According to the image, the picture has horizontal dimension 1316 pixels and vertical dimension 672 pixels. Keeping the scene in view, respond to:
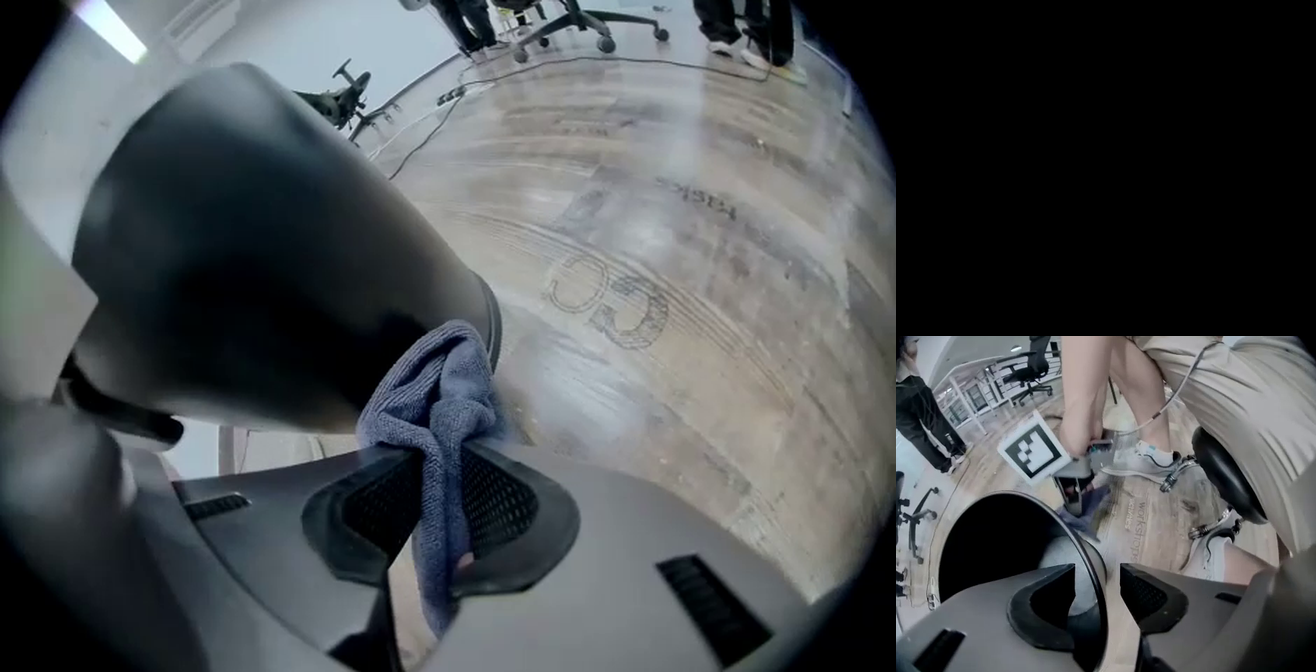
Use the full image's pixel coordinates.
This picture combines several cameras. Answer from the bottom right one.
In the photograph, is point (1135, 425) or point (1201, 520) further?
point (1135, 425)

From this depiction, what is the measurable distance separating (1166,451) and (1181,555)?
0.315m

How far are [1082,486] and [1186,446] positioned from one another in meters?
0.625

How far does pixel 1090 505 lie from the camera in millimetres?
252

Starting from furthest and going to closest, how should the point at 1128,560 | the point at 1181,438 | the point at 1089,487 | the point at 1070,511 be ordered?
the point at 1181,438 > the point at 1128,560 > the point at 1089,487 > the point at 1070,511

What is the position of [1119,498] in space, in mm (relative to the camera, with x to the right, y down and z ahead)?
(45, -19, 377)

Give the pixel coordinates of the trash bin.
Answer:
(986, 542)

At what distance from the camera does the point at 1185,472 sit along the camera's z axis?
0.432 metres

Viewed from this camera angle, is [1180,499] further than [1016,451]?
Yes

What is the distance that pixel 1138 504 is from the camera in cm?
36.6

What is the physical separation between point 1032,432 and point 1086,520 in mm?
192

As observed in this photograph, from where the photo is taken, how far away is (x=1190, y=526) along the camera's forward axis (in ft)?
1.077

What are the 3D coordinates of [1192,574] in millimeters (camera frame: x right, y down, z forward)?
(210, 166, 212)

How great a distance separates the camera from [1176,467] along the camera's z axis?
1.107ft

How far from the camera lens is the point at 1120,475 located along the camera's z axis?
415 millimetres

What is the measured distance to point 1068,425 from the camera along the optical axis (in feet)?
0.444

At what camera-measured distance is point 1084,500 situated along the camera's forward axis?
24.6 cm

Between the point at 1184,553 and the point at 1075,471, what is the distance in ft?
1.205
